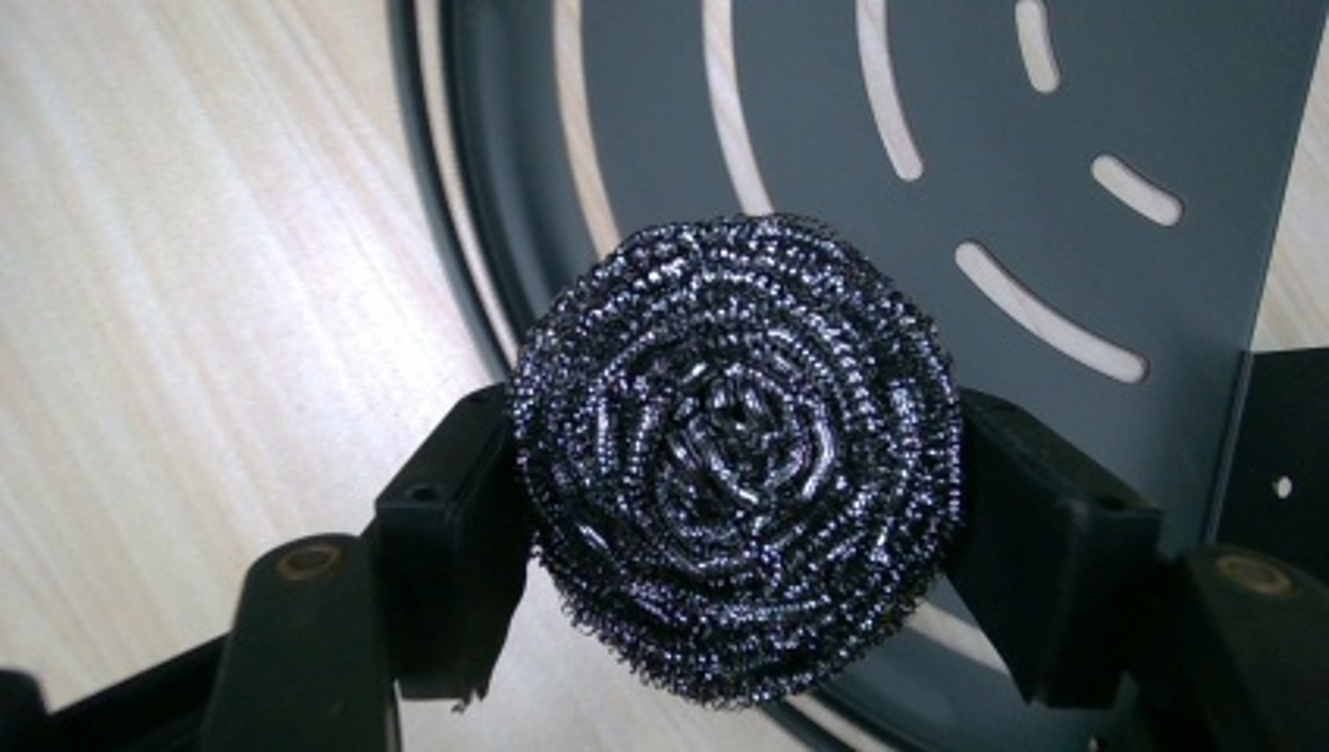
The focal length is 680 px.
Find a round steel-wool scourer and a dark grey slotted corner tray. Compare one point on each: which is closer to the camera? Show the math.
Round steel-wool scourer: at (735, 399), depth ≈ 7.0 cm
Dark grey slotted corner tray: at (1180, 98), depth ≈ 17.1 cm
Comparison: 7.0 < 17.1
Closer to the camera: round steel-wool scourer
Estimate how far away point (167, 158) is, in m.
0.191
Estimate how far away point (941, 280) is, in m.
0.176
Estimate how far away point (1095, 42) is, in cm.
17.3
